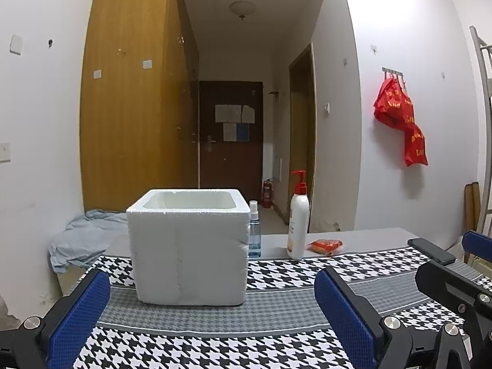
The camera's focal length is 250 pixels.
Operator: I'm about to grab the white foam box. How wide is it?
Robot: Around 176 millimeters.
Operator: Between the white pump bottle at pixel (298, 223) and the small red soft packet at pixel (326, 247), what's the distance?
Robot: Around 112 millimeters.
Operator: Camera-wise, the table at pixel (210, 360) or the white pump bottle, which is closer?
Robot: The table.
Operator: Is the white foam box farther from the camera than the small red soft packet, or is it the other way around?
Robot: The small red soft packet.
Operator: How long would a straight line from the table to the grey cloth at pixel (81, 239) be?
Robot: Around 1211 millimeters.
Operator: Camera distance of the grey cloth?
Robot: Around 1230 millimeters.
